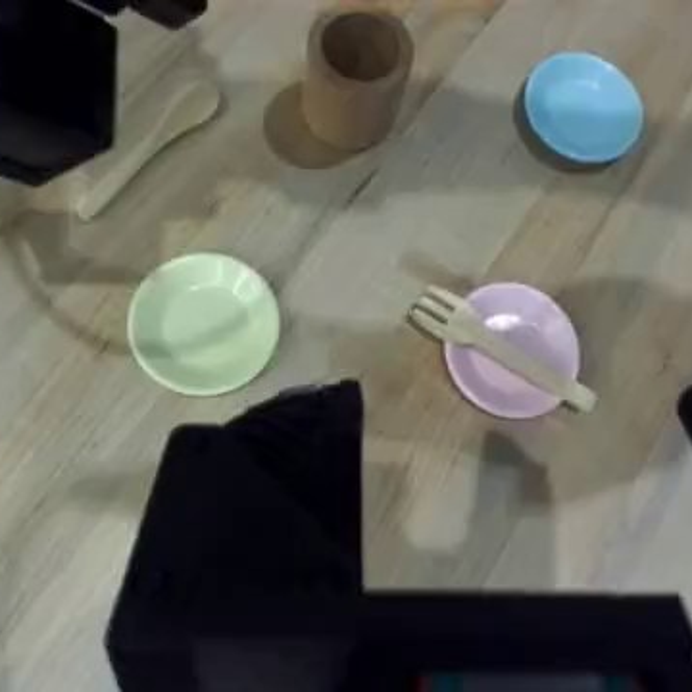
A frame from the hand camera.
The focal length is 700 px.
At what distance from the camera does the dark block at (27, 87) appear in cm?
Roughly 19.5 centimeters.

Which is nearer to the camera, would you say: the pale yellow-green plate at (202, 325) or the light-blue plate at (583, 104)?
Looks like the pale yellow-green plate.

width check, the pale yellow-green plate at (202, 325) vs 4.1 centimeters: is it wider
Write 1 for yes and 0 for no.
1

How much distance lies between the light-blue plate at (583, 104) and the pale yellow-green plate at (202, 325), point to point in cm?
Estimated: 28.1 centimeters.

